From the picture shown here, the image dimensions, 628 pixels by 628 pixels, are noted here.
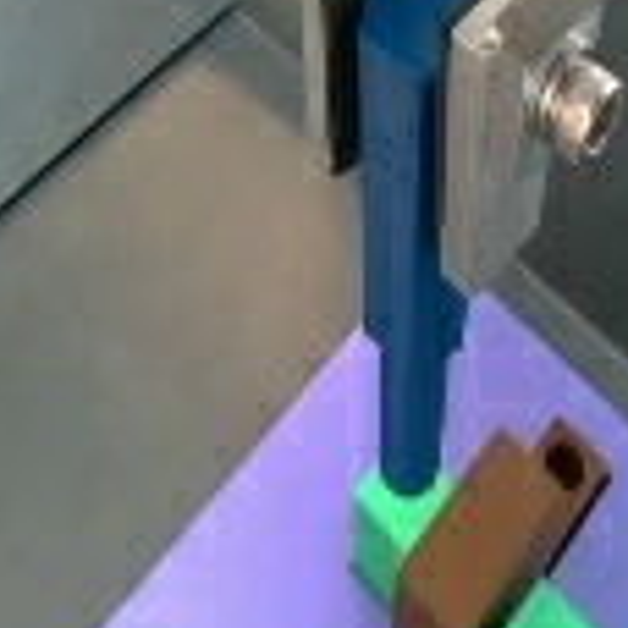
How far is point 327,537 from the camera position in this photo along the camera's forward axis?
1.268 feet

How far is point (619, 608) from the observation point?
365mm

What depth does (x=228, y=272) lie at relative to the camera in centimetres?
52.1

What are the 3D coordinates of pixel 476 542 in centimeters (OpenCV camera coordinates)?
(5.8, 6.1, 29.8)

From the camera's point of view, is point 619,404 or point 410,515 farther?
point 619,404

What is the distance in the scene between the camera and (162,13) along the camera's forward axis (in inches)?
23.45

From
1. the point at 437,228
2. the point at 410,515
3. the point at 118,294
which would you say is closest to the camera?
the point at 437,228

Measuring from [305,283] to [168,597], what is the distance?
18.3 centimetres

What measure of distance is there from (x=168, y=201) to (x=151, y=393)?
0.347 ft

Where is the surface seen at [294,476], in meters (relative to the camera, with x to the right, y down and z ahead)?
(-0.008, 0.057, 0.400)

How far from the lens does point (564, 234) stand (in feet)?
1.593

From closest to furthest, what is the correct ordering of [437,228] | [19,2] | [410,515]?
1. [437,228]
2. [410,515]
3. [19,2]

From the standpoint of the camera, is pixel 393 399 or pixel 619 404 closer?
pixel 393 399

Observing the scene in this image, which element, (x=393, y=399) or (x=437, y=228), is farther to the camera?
(x=393, y=399)

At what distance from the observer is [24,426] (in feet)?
1.580

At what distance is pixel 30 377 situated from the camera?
1.628 feet

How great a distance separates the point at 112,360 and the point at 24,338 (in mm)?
54

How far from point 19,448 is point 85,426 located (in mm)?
36

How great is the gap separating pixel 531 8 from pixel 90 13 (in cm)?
50.7

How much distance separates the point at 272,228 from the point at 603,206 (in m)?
0.197

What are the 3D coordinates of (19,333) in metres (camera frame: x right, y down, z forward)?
(-0.170, 0.009, 0.510)

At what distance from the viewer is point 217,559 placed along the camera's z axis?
1.261 ft

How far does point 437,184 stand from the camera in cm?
13.5
